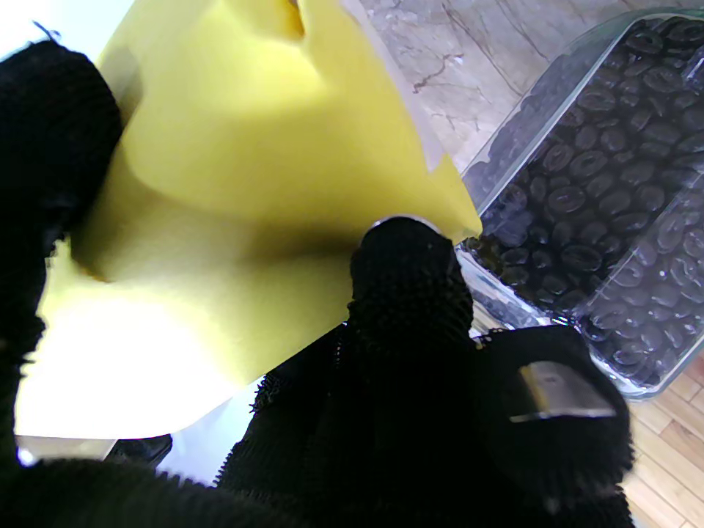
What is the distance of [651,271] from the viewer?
12.5 cm

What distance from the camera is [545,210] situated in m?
0.137

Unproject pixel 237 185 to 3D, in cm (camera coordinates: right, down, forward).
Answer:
(-3.0, -2.0, 10.6)

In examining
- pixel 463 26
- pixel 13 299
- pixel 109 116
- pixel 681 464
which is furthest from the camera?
pixel 681 464

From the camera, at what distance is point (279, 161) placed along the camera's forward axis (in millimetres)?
104

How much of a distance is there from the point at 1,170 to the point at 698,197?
183mm

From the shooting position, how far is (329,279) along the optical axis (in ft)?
0.439

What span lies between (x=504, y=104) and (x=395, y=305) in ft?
0.827

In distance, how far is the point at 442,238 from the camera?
0.348ft

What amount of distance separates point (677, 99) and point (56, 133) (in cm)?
17.6

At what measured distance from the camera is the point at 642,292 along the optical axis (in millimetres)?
126

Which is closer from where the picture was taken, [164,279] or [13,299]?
[13,299]

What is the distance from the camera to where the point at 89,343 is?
13.2 cm

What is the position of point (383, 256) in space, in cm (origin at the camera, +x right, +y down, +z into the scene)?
(0.8, -0.2, 9.9)

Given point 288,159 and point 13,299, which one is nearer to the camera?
point 13,299

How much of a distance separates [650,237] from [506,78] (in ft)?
0.571

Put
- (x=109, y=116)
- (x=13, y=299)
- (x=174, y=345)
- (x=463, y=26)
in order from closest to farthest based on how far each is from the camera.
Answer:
(x=13, y=299) → (x=109, y=116) → (x=174, y=345) → (x=463, y=26)

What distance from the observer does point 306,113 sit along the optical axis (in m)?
0.097

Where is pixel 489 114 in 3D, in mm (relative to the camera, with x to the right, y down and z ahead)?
(110, -118, 320)

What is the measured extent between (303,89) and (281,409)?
103 mm

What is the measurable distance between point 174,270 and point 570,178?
0.132m

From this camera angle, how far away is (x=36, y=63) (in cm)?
9.4

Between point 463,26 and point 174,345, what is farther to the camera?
point 463,26
